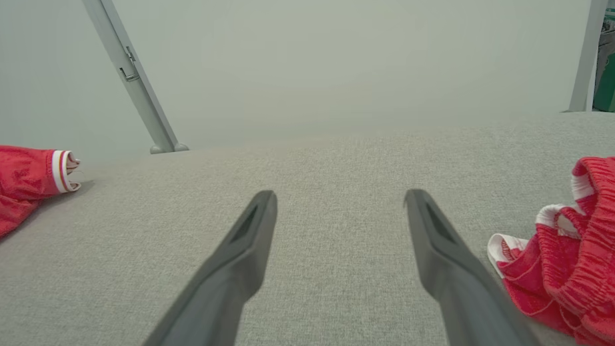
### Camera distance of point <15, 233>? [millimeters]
403 millimeters

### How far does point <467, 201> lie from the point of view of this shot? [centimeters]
28 centimeters

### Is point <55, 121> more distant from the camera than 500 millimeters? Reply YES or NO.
YES

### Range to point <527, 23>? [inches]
22 inches

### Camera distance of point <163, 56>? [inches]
29 inches

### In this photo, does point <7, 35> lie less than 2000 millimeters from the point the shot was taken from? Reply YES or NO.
YES

